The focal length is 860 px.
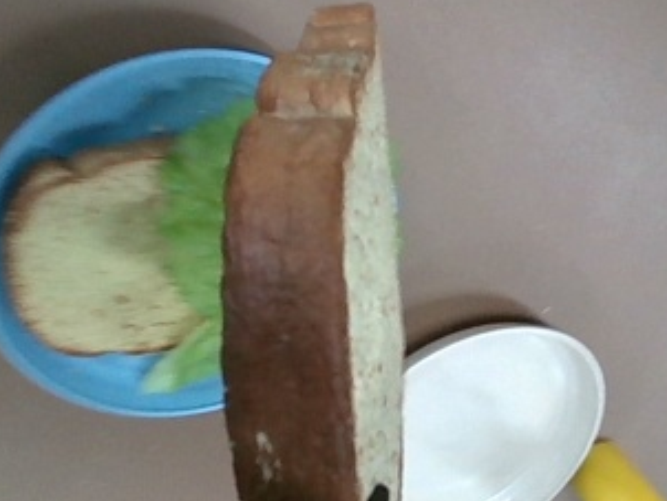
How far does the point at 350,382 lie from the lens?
0.121 metres

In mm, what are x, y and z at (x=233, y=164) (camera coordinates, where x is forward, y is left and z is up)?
(120, 14, 12)

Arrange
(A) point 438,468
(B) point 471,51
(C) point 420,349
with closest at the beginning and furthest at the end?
1. (B) point 471,51
2. (C) point 420,349
3. (A) point 438,468

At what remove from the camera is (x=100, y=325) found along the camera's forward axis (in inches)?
17.31

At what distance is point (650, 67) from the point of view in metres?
0.488

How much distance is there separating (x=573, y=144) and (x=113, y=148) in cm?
26.3

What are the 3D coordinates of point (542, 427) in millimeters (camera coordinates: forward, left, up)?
(616, -151, -127)

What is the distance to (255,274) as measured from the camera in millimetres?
116

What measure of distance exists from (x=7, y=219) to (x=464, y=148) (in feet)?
0.785

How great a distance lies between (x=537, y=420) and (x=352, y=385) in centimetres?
52.2

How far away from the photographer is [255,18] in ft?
1.302

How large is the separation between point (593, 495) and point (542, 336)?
15.3 centimetres

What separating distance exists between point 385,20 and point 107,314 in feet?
0.663

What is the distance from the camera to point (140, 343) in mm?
455

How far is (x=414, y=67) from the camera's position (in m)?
0.438

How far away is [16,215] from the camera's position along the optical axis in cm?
39.1

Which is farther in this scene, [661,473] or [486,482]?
[661,473]

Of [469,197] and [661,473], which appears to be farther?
[661,473]

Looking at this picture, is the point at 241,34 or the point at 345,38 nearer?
the point at 345,38

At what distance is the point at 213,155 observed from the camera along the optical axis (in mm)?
410

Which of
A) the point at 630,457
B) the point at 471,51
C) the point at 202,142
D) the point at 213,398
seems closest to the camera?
the point at 202,142

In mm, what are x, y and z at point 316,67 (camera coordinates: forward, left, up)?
(140, 3, 30)

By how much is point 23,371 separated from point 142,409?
68 mm
